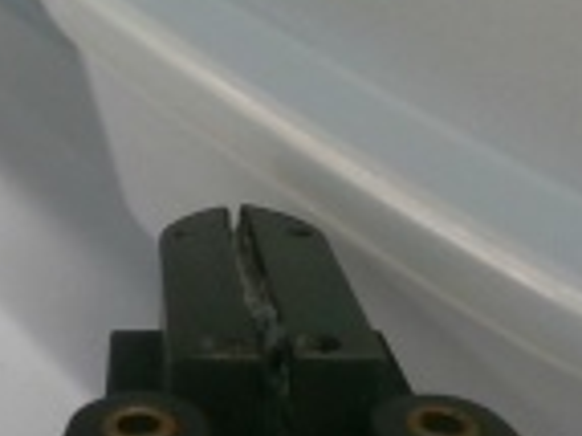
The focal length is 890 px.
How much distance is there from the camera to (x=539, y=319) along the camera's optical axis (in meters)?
0.087

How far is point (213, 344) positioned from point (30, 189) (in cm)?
13.0

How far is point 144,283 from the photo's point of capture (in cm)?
18.1

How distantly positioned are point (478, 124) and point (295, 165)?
0.020 m

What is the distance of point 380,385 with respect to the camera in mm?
80

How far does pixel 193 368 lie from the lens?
3.07 inches

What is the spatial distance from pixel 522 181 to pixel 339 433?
0.109 ft

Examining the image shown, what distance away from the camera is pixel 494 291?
0.089 meters

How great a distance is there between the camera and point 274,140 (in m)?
0.101

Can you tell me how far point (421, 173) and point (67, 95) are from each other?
0.465ft

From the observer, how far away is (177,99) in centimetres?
11.7

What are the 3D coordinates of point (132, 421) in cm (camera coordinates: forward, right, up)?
(7.2, -1.3, -1.7)

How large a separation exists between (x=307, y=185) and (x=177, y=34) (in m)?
0.028

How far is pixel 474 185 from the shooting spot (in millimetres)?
93

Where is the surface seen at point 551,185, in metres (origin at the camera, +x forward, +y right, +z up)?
(0.093, 0.026, 0.003)

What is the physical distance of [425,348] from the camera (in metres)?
0.119

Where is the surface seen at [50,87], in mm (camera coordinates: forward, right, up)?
(217, -60, 33)
